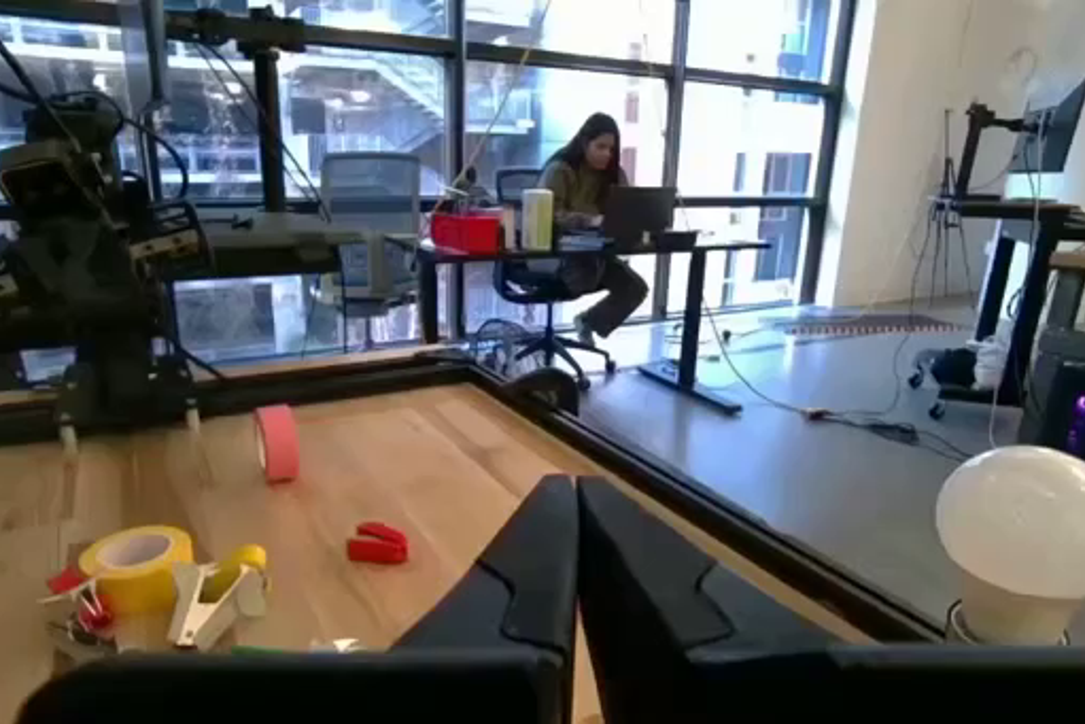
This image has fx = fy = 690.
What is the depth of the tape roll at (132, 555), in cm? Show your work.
Actual size ≈ 5.0 cm
Edges: (81, 571), (170, 571)
Size in pixels = 170 − 81 = 89 px
Depth = focal length × actual size ÷ size in pixels = 690 × 5.0 ÷ 89 = 38.8 cm
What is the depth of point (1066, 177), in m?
2.839
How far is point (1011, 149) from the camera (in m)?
2.997
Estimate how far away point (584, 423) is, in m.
0.677
